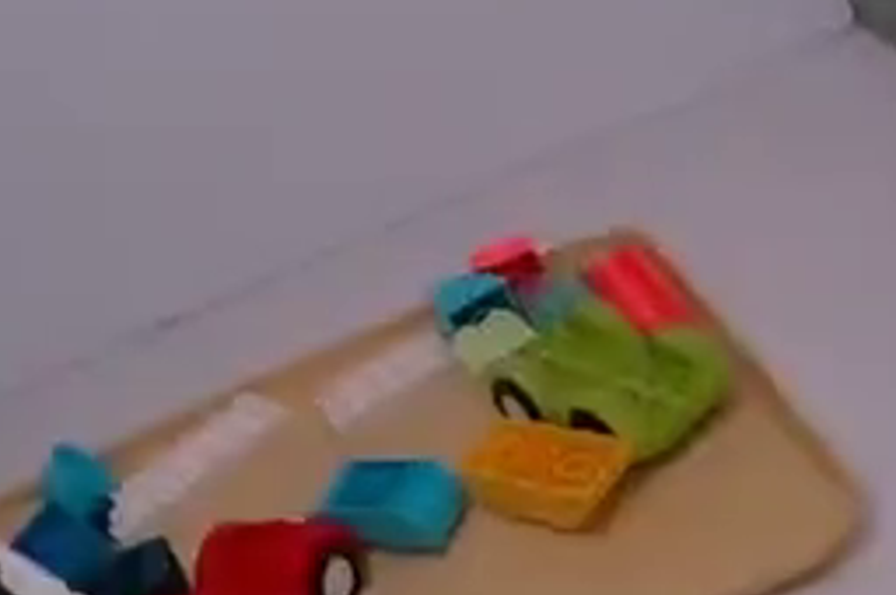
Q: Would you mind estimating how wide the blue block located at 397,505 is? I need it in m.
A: 0.036 metres
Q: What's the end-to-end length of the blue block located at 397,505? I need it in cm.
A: 5.9 centimetres
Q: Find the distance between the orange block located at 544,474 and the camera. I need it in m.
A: 0.514 metres
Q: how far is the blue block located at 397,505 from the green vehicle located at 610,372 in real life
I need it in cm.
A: 9.9 centimetres
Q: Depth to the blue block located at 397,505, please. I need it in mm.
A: 529 millimetres
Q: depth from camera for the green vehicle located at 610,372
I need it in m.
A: 0.544 metres
